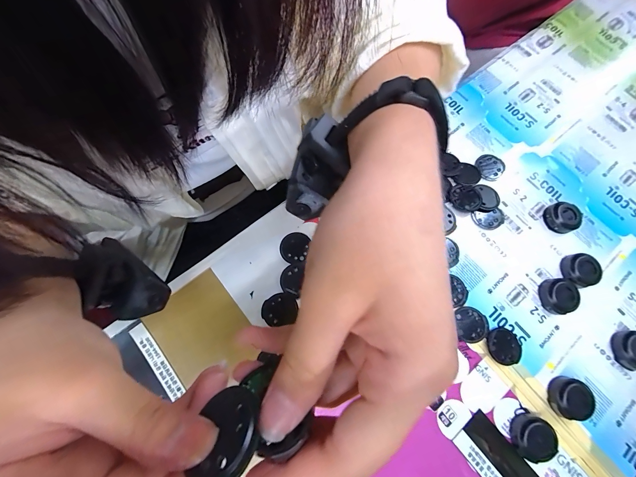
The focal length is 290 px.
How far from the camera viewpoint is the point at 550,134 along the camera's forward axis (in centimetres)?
31.9

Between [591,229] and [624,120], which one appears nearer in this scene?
[591,229]

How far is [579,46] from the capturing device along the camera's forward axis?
368 mm

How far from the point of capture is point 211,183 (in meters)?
0.286

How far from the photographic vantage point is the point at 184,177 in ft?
0.658

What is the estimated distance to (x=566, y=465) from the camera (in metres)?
0.219

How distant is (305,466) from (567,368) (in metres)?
0.265

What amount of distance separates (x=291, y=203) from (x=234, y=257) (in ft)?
0.362

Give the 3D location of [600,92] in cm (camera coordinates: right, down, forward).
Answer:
(34.1, -17.7, 34.8)

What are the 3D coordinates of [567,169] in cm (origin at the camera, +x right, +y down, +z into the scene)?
(26.7, -7.4, 30.8)

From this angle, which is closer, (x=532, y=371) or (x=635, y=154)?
(x=532, y=371)

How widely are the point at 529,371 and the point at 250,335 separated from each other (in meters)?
0.245

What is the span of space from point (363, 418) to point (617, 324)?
30.7cm

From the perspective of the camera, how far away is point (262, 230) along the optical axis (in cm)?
26.3

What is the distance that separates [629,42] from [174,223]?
61.3 cm

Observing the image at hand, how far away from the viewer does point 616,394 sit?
9.33 inches

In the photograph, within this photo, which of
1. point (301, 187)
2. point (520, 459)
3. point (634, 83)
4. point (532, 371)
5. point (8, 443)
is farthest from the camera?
point (634, 83)

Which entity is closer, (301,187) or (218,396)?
(218,396)

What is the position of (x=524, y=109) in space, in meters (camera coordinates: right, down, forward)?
(0.237, -0.148, 0.330)

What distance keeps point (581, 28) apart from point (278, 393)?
1.833 feet

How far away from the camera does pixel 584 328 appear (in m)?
0.251

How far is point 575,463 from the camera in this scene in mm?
220

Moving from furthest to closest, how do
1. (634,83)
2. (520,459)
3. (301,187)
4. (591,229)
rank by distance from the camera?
1. (634,83)
2. (591,229)
3. (520,459)
4. (301,187)
